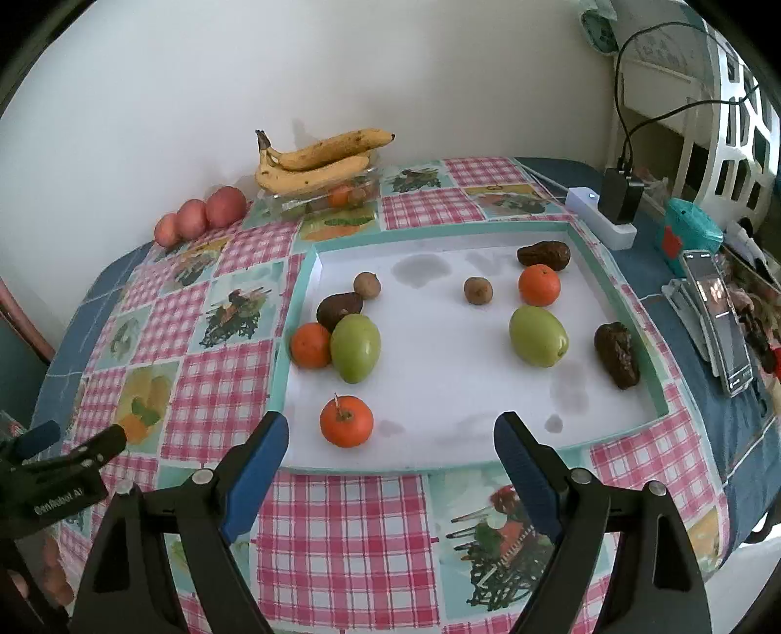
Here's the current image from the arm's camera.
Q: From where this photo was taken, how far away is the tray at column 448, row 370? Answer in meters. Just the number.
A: 0.22
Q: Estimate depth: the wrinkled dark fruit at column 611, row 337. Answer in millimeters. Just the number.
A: 184
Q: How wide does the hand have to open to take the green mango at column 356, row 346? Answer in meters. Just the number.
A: 0.04
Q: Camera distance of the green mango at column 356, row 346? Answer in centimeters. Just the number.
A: 21
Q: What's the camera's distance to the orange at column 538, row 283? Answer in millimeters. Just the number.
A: 227
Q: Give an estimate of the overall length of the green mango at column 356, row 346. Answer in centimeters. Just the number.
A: 5
